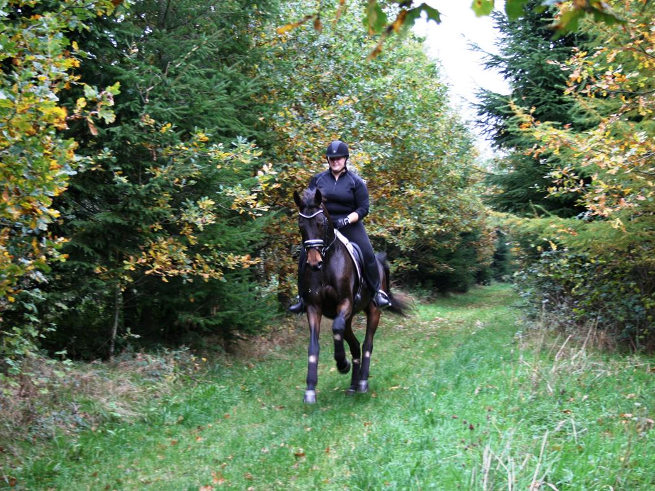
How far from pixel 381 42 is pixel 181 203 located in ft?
24.3

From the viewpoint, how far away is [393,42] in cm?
364

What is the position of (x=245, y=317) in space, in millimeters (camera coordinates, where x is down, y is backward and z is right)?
(1352, -11156, -1530)

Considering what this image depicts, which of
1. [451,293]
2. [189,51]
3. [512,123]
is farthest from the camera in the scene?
[451,293]

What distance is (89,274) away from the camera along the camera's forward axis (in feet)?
28.7

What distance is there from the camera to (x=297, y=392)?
930cm

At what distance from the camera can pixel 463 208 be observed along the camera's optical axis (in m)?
31.2

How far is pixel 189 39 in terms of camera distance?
10720mm

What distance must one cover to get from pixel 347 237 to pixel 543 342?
14.8ft

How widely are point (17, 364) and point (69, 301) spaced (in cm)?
156

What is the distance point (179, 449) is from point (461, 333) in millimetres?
10879

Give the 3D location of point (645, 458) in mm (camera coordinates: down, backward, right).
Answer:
(1791, -5076, 2668)

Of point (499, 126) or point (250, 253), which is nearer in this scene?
point (250, 253)

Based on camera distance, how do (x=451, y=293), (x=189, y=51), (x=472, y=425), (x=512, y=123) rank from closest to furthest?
(x=472, y=425) < (x=189, y=51) < (x=512, y=123) < (x=451, y=293)

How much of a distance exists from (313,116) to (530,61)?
24.2 ft

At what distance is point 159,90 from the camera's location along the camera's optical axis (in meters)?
9.19

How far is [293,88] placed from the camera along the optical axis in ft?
45.2

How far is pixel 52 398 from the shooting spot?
7.33 m

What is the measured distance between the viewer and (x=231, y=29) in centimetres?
1187

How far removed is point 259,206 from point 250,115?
10.2 feet

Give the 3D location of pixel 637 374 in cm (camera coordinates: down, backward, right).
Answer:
(175, -821, 421)

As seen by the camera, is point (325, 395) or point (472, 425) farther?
point (325, 395)
